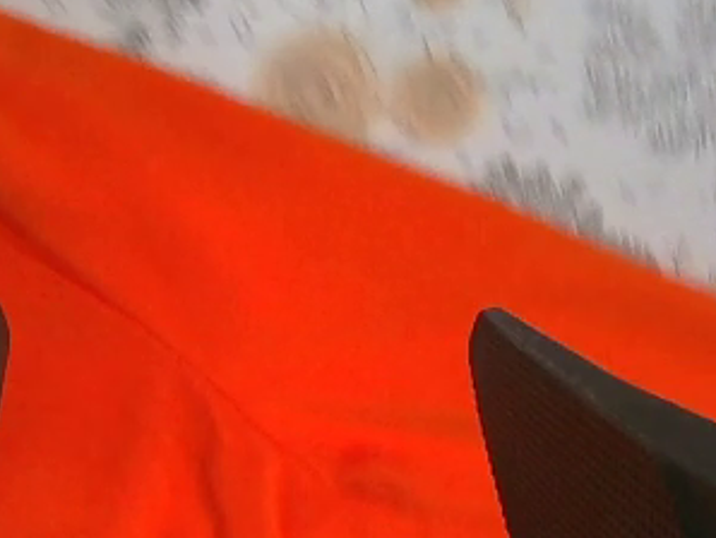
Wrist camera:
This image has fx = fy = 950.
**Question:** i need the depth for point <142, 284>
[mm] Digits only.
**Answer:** 262

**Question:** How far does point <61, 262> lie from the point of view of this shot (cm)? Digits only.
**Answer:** 25.4

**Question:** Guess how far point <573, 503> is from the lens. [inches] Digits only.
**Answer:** 4.3

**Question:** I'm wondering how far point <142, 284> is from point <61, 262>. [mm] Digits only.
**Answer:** 24

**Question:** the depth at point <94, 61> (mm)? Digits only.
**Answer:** 252

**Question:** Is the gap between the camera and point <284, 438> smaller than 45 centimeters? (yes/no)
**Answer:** yes

